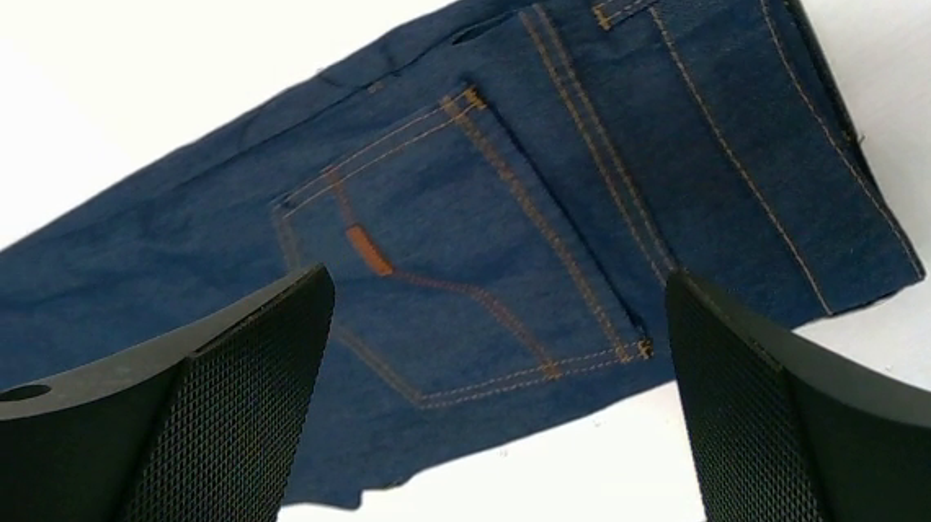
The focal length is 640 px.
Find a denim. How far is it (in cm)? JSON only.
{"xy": [618, 118], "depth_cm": 25.5}
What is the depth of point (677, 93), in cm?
25.3
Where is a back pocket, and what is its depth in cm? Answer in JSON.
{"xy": [474, 294], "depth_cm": 31.0}
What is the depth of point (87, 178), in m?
0.36
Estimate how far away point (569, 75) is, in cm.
25.0
